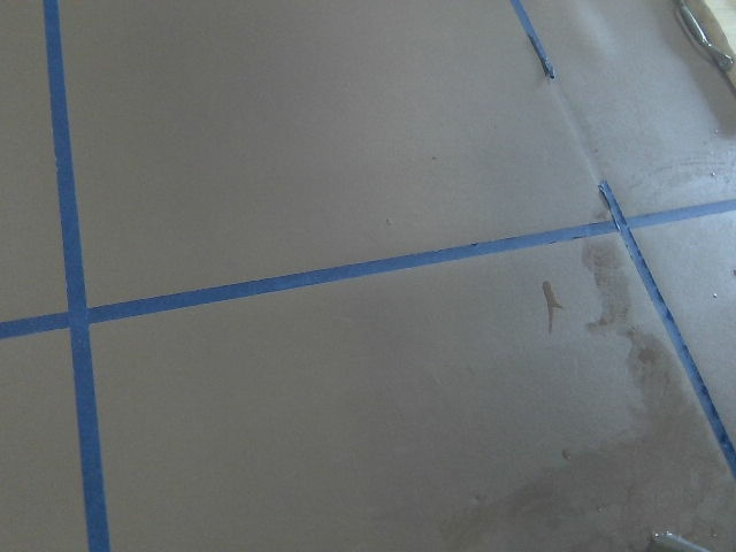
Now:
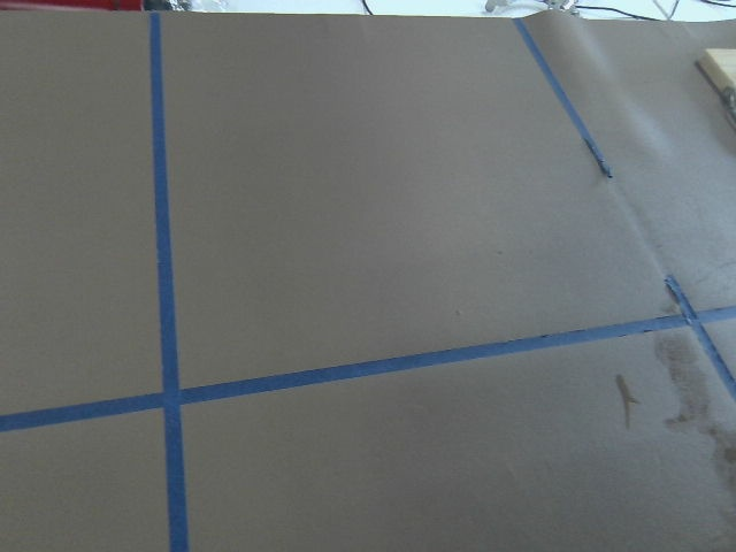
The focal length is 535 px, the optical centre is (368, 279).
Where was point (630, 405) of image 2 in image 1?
[554, 310]
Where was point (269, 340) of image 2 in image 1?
[185, 254]
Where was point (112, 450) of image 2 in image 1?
[16, 372]
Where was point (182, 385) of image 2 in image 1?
[90, 304]
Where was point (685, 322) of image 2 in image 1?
[615, 228]
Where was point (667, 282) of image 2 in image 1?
[601, 188]
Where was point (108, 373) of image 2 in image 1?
[7, 292]
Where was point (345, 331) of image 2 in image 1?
[267, 243]
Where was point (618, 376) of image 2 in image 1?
[544, 283]
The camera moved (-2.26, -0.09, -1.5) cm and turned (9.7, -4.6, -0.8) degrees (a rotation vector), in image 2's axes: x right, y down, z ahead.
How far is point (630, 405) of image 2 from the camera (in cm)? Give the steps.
Match in image 1: (554, 310)
Lens distortion: small
With the camera's turn undone = (554, 310) rotated by (-9.7, 4.6, 0.8) degrees = (608, 408)
Disparity in x = 608 - 630 = -22 px
Pixels from centre = 608 - 368 = 240 px
Depth = (focal length * move right - pixels from centre * move ahead) / disparity = (535 * (-2.26) - 240 * (-1.5)) / (-22) = (-1209.1 - (-360)) / (-22) = -849.1 / (-22) = 38.6 cm
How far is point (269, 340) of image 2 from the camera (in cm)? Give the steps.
Match in image 1: (185, 254)
Lens distortion: small
With the camera's turn undone = (185, 254) rotated by (-9.7, 4.6, 0.8) degrees = (231, 342)
Disparity in x = 231 - 269 = -38 px
Pixels from centre = 231 - 368 = -137 px
Depth = (focal length * move right - pixels from centre * move ahead) / disparity = (535 * (-2.26) - (-137) * (-1.5)) / (-38) = (-1209.1 - 205.5) / (-38) = -1414.6 / (-38) = 37.2 cm
